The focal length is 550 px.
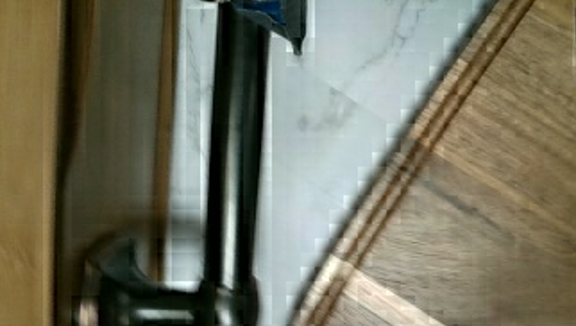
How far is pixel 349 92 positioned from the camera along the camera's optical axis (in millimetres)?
292

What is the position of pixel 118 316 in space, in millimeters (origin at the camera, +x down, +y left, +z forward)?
(58, 64, 216)

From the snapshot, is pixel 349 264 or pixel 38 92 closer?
pixel 38 92

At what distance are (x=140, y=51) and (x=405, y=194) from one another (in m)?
0.144

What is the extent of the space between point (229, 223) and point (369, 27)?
13.5cm

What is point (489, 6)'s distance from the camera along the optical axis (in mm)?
281

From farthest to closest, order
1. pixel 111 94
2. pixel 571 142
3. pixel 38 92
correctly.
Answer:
pixel 571 142
pixel 111 94
pixel 38 92

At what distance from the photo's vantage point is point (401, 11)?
28.6 centimetres

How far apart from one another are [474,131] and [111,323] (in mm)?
187

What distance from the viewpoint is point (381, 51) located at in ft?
0.947

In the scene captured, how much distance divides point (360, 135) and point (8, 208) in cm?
17.2

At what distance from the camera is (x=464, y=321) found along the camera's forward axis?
282mm

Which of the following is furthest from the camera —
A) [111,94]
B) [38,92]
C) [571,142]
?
[571,142]

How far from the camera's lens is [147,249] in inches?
11.14

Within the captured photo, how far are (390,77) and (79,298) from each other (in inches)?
7.08

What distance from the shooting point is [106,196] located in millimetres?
226

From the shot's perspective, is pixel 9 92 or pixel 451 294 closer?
pixel 9 92

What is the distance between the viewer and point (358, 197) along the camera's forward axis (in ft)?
0.966

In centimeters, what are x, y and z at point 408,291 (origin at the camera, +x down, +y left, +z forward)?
(6.6, -6.3, 28.3)

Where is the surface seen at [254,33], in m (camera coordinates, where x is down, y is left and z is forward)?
(-0.050, 0.013, 0.214)

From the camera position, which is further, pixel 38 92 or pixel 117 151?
pixel 117 151

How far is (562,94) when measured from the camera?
0.269 m

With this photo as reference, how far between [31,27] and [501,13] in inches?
8.16
